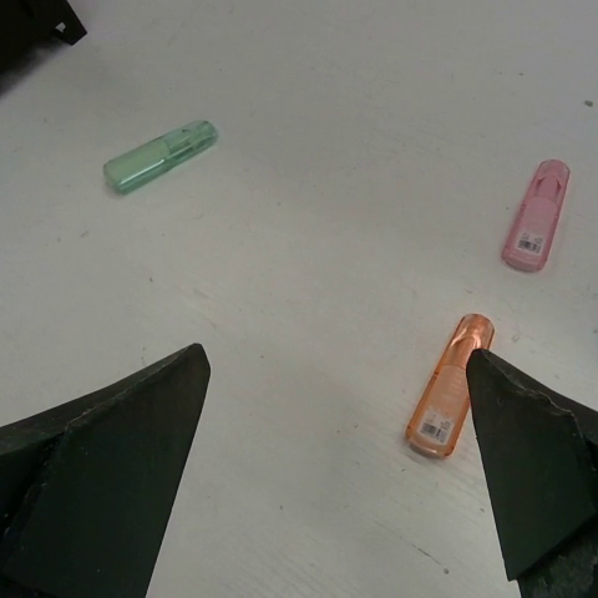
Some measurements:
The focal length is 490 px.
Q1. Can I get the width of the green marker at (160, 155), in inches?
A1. Something like 1.0 inches.

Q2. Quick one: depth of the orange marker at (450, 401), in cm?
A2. That's 26.3 centimetres.

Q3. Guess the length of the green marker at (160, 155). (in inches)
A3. My estimate is 3.5 inches.

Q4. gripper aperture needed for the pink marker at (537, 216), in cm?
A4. Maybe 2.5 centimetres.

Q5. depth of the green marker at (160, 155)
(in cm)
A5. Close to 35.1 centimetres.

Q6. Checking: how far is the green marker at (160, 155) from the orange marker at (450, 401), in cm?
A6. It's about 26.6 centimetres.

